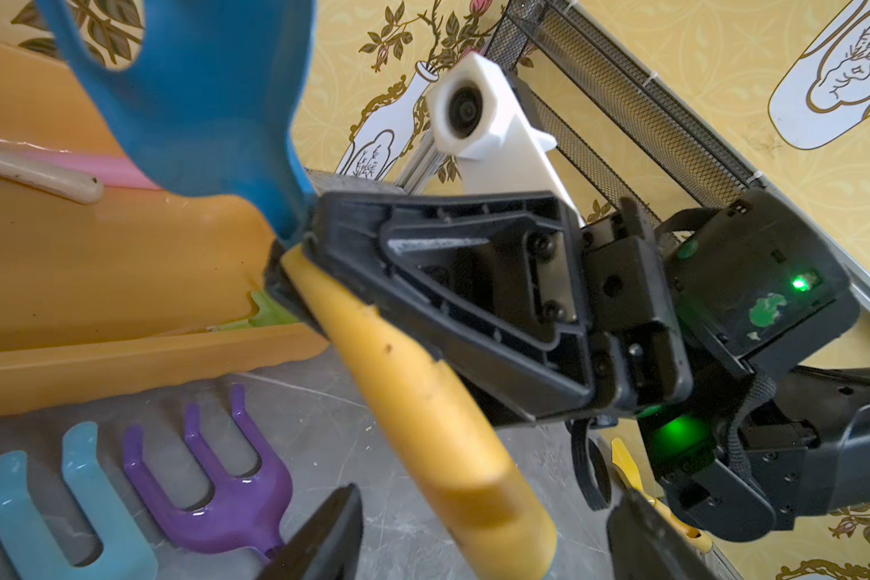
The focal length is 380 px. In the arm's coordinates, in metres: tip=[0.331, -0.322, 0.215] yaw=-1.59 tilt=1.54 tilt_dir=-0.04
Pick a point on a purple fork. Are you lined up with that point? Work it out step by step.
Purple fork: at (237, 520)
Going straight down, the gripper lands at: (480, 508)
Offset right in the picture: about -0.029 m
Offset up in the picture: about 0.079 m (measured parallel to the ground, though from here the point appears below the landing spot)
Picture right, in the arm's axes = (cos(yaw), sin(yaw)) = (cos(-1.59), sin(-1.59)) = (-0.019, -1.000)
Picture up, in the arm's axes = (-sin(yaw), cos(yaw)) = (1.000, -0.019)
Move = offset right * picture right + offset up * picture up = -0.029 * (-0.019, -1.000) + 0.079 * (1.000, -0.019) = (0.080, 0.027) m
Goal = tip + move = (0.331, -0.322) + (0.080, 0.027) = (0.411, -0.295) m
Distance to move = sqrt(0.080^2 + 0.027^2) = 0.084 m
Lined up (within 0.02 m)? 0.084 >= 0.02, so no
